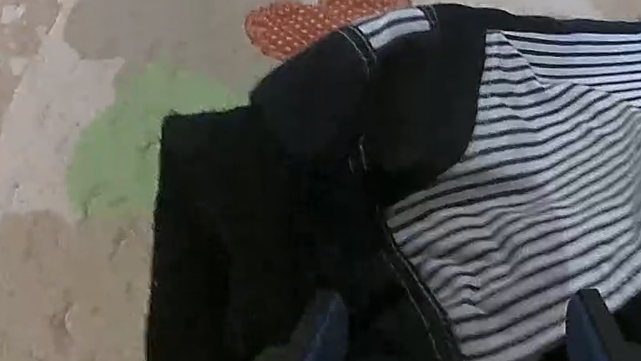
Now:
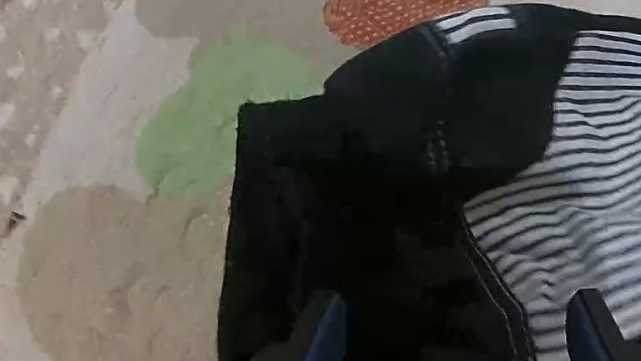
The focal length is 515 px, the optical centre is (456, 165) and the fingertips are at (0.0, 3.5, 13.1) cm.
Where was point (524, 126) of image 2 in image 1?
[444, 128]
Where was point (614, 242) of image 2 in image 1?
[541, 241]
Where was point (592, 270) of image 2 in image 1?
[517, 271]
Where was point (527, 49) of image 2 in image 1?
[448, 50]
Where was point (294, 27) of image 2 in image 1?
[216, 41]
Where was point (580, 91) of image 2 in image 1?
[508, 84]
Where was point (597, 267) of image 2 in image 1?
[522, 268]
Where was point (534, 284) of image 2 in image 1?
[458, 289]
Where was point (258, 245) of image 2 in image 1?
[176, 265]
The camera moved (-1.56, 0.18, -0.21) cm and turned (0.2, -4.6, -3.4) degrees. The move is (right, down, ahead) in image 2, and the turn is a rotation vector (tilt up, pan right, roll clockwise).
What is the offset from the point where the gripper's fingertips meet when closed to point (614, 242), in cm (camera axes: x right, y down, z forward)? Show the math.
Same point in image 1: (541, 241)
Lens distortion: too large to triangulate
Estimated depth ~ 18.7 cm
Right of the camera ~ 6.0 cm
Down from the camera ~ 2.9 cm
From the fingertips = (right, down, depth) - fingertips = (6.0, 2.9, 18.7) - (0.0, 3.5, 13.1) = (6.0, -0.6, 5.6) cm
If I closed now, would that point be between the fingertips? no
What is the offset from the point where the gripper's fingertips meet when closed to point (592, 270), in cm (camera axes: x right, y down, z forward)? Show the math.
Same point in image 1: (517, 271)
Lens distortion: too large to triangulate
Estimated depth ~ 18.0 cm
Right of the camera ~ 4.9 cm
Down from the camera ~ 3.8 cm
From the fingertips = (right, down, depth) - fingertips = (4.9, 3.8, 18.0) - (0.0, 3.5, 13.1) = (4.9, 0.3, 4.9) cm
If I closed now, would that point be between the fingertips? no
